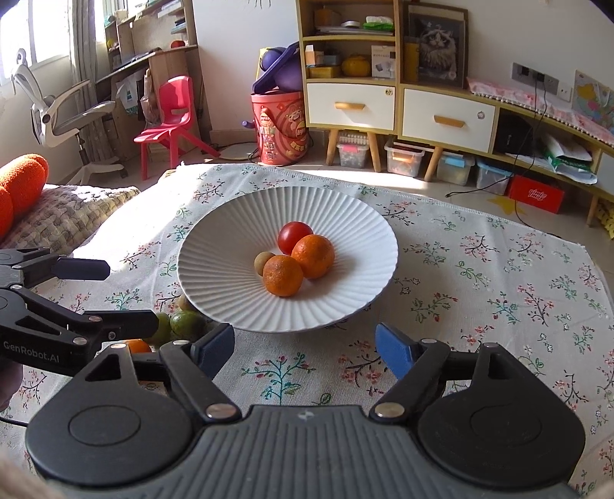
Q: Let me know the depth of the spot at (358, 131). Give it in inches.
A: 43.9 inches
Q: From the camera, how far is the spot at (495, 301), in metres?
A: 0.247 metres
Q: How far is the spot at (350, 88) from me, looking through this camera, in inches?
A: 37.7 inches
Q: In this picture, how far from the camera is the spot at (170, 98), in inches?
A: 49.4 inches
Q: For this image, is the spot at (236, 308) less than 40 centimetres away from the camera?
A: yes
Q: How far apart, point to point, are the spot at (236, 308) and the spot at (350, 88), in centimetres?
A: 104.5 centimetres
